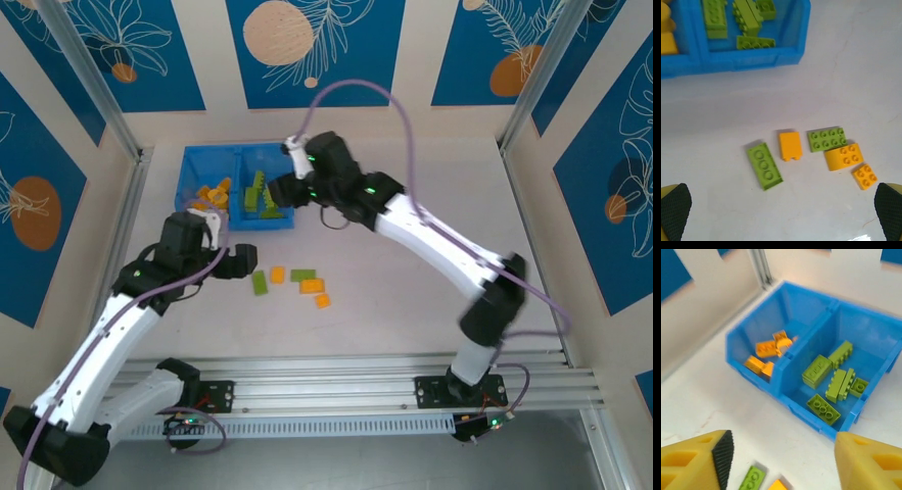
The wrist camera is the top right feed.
Query: Please tell me how long the curved orange brick at pixel (843, 157) is.
a: 6 centimeters
b: 16 centimeters
c: 10 centimeters
d: 4 centimeters
Result: a
Query: Judging by the image, how wide do you think the curved orange brick at pixel (843, 157) is?
a: 3 centimeters
b: 2 centimeters
Result: a
Query: Now determine: the curved orange brick at pixel (843, 157) or the blue bin at pixel (668, 67), which is farther from the camera?
a: the blue bin
b: the curved orange brick
Result: b
